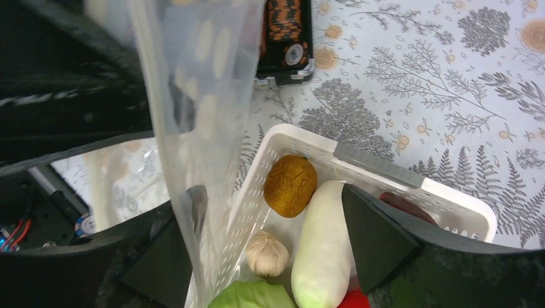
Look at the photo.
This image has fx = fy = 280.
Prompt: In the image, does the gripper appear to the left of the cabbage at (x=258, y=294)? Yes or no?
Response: No

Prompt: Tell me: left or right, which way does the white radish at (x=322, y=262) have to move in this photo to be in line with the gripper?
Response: Left

